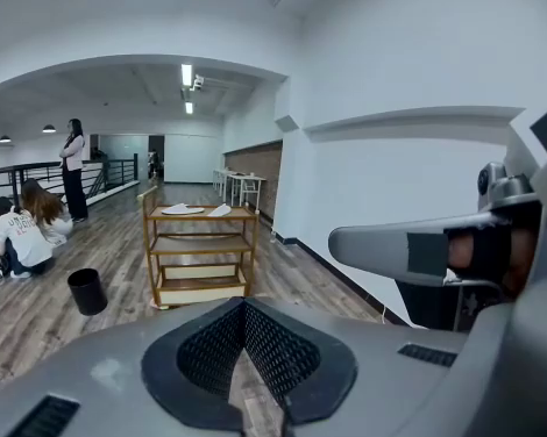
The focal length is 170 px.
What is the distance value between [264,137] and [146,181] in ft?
15.11

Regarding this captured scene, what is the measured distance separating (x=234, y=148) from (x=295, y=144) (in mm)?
3265

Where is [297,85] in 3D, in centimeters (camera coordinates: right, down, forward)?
(33.5, -156.2, 180.3)

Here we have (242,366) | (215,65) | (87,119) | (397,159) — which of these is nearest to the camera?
(242,366)

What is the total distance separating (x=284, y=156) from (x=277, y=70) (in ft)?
3.56

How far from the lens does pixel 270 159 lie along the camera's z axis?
3.16 meters

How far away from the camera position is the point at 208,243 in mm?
1114

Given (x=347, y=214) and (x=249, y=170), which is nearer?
(x=347, y=214)

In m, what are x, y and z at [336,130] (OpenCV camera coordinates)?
(0.692, -0.914, 1.742)

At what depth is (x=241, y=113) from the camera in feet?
13.76

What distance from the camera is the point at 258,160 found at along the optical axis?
11.892 ft

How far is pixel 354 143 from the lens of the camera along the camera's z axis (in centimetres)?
157.6

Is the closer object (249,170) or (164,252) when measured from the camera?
(164,252)

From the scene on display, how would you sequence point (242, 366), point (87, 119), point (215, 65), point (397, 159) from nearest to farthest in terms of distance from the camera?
point (242, 366) < point (397, 159) < point (215, 65) < point (87, 119)

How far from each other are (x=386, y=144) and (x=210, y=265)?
174.6 centimetres

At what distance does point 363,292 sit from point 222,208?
4.626ft

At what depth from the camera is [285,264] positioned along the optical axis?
6.183ft

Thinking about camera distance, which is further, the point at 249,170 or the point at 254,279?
the point at 249,170

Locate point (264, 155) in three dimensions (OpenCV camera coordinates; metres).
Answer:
(-0.148, -1.242, 3.335)

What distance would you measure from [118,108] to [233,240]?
21.123 ft

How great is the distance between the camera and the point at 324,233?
199.8 cm

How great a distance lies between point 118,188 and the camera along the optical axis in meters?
3.97

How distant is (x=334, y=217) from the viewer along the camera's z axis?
1854mm
